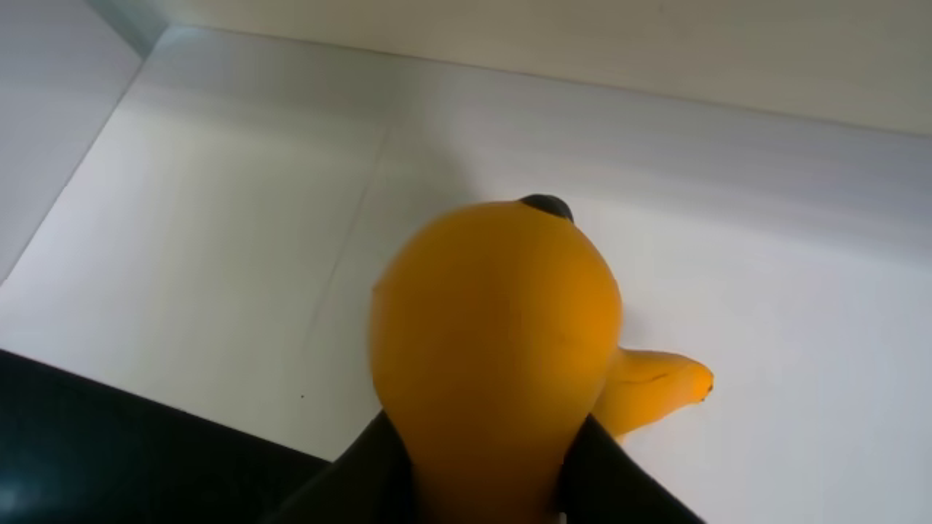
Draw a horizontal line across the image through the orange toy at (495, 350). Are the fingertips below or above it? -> Below
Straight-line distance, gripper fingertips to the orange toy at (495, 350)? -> Approximately 1.3 in
